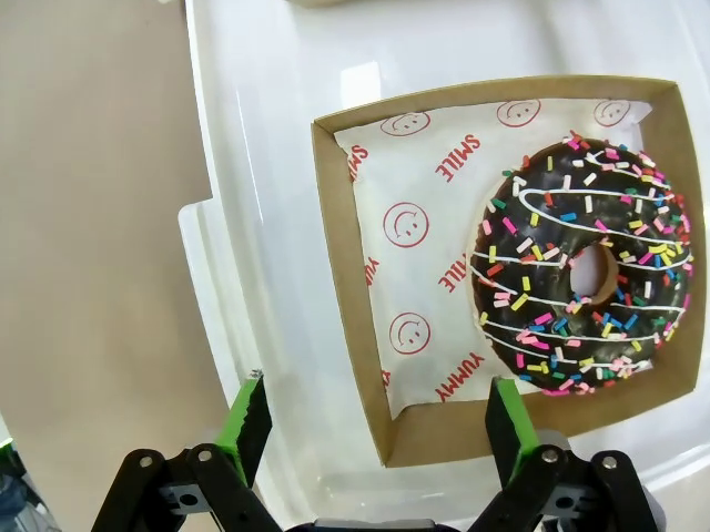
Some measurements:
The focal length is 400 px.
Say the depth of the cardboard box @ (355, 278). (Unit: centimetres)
About 14.7 cm.
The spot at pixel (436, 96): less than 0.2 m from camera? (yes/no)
Yes.
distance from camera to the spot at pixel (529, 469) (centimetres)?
About 8.2 cm.
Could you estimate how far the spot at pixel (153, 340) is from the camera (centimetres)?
About 18.8 cm.
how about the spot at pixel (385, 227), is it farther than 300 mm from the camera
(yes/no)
No.
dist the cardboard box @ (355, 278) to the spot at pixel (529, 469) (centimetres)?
About 9.0 cm.
